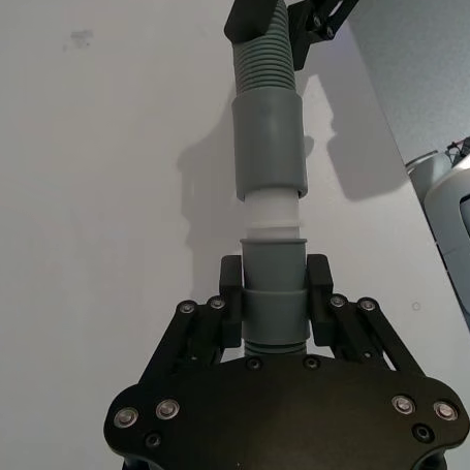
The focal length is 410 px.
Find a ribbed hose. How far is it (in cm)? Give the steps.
Position in the image: (261, 59)
Opposite edges: (234, 48), (289, 42)
Size in pixels = sqrt((289 - 234)^2 + (48 - 42)^2) = 55 px
Real size: about 2.4 cm
Depth = focal length * real size / size in pixels = 410 * 2.4 / 55 = 17.9 cm
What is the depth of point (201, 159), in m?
0.272
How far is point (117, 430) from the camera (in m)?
0.103
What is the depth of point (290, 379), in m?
0.117
